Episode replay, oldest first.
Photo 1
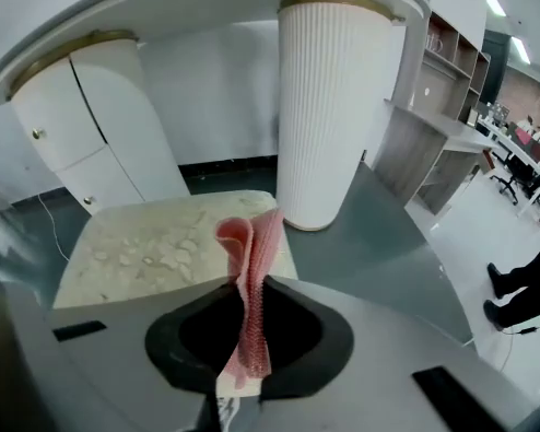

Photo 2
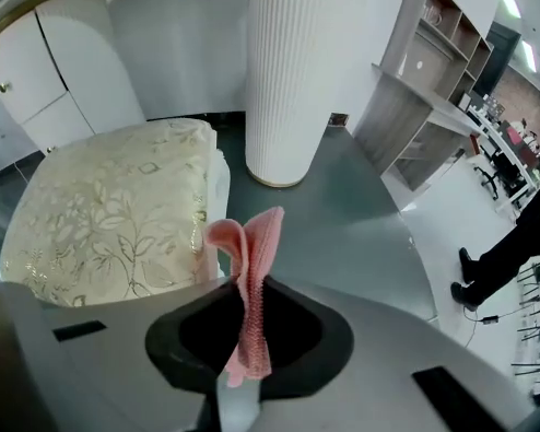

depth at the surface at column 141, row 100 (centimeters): 57.1
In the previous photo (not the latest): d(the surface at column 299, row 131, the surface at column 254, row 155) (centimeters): 53.9
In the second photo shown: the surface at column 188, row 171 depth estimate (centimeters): 15.3
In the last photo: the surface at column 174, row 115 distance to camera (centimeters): 71.0
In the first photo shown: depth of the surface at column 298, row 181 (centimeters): 53.9
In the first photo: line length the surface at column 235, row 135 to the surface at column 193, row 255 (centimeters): 78.1
